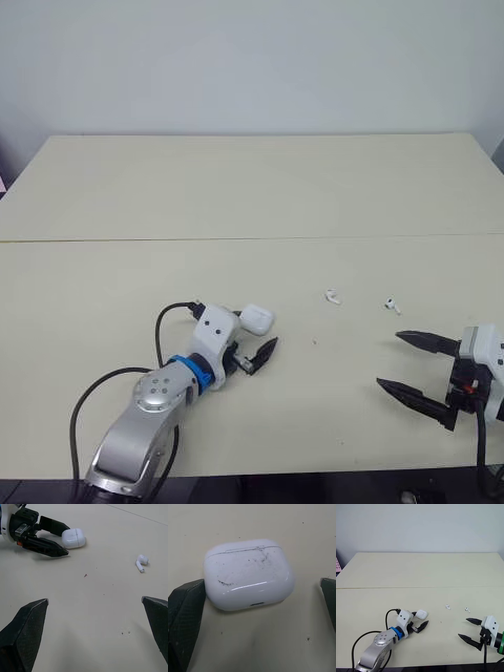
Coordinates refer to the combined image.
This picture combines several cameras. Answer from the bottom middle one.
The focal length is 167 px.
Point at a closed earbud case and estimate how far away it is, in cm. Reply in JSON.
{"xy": [247, 573], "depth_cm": 8.8}
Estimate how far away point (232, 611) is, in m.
0.098
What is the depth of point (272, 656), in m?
0.084
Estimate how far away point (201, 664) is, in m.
0.080
